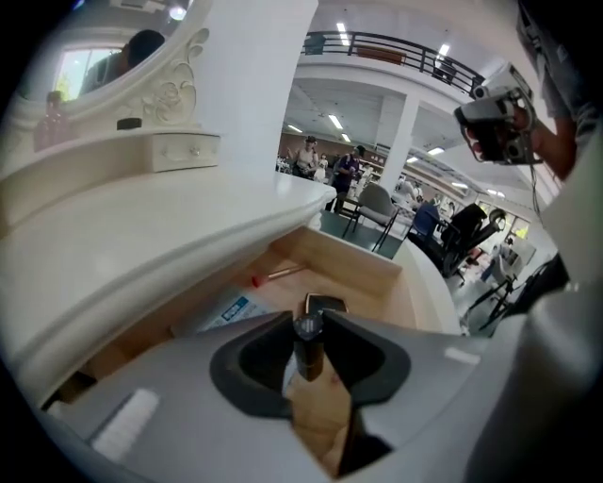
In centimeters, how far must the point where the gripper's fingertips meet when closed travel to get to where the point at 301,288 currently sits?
13.2

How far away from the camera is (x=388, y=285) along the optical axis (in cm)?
24.0

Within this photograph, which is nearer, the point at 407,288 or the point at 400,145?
the point at 407,288

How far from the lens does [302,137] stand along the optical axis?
3979mm

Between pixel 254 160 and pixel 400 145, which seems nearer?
pixel 254 160

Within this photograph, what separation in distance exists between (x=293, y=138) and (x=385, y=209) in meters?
4.282

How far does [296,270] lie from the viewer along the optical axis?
0.267m

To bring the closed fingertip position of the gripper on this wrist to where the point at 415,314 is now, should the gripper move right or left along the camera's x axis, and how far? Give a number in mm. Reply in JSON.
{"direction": "right", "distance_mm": 127}

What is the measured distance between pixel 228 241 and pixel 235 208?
43mm

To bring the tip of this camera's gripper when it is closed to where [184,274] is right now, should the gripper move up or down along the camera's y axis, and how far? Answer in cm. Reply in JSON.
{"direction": "up", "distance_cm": 3.6}

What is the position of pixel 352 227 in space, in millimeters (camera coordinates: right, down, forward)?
(826, -286, 2333)

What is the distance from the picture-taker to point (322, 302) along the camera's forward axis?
206 mm

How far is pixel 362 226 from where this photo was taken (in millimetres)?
2513

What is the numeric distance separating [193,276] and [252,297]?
0.139 meters

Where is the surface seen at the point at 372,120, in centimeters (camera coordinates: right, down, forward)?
(169.0, -307.5, 265.4)

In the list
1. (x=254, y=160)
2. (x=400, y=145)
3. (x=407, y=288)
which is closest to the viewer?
(x=407, y=288)

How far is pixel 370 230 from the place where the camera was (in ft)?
8.075

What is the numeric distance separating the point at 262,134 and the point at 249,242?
748 mm

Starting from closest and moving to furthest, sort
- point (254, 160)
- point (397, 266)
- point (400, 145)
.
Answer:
point (397, 266) → point (254, 160) → point (400, 145)

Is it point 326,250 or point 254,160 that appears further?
point 254,160

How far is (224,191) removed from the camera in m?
0.159

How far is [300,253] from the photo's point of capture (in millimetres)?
282

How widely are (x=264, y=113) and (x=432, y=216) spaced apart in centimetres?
146.5

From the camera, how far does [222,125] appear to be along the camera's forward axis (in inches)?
14.78

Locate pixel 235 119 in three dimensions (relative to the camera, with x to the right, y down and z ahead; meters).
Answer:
(-0.262, -0.477, 0.406)

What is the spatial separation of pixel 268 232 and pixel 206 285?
0.434 feet

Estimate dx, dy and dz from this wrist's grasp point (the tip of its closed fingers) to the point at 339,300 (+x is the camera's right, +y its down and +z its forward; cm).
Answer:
(4.9, 3.6, 10.5)
